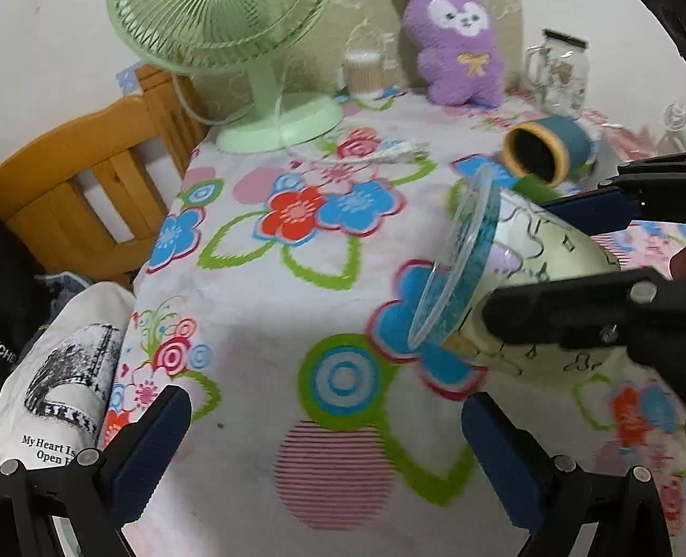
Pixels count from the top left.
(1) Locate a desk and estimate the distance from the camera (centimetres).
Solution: (268, 329), 19.8 centimetres
